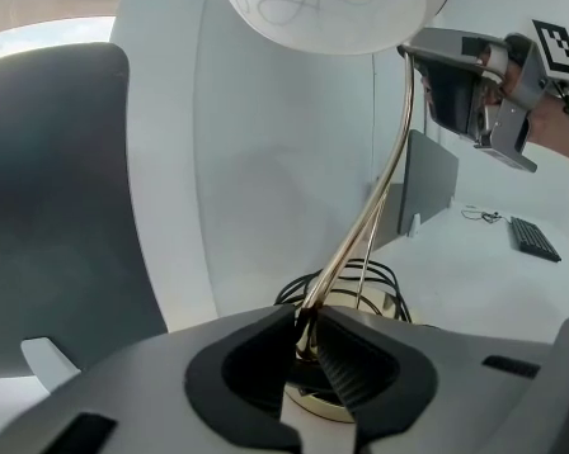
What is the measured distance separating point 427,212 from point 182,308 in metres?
0.629

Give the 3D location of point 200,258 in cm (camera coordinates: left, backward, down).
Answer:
(10.4, -22.9, 3.9)

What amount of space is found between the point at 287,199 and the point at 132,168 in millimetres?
210

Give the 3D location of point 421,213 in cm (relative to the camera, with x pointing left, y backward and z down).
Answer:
(-36.9, -44.4, -3.2)

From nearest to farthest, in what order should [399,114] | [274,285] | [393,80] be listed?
[274,285] < [393,80] < [399,114]

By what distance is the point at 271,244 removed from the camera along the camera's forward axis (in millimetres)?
301

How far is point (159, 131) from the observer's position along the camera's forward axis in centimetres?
16.8

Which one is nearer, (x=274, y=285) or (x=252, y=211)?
(x=252, y=211)

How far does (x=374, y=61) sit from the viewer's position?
0.348 metres

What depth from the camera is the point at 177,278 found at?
21.6 cm

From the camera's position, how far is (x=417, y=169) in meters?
0.345

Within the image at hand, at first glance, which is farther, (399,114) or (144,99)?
(399,114)

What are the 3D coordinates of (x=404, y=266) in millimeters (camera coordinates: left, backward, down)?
(-209, -297, 74)

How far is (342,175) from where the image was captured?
373 millimetres

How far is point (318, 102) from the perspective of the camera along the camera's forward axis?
28.5 centimetres

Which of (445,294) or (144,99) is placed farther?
(445,294)

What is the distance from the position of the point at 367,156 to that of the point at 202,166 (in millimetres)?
375

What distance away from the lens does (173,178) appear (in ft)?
0.624

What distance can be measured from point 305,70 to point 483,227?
0.710m

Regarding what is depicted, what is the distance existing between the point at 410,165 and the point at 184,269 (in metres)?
0.421

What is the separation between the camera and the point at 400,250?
35.3 cm

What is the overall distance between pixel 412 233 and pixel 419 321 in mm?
293

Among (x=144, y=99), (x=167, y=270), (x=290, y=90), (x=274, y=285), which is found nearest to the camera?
(x=144, y=99)
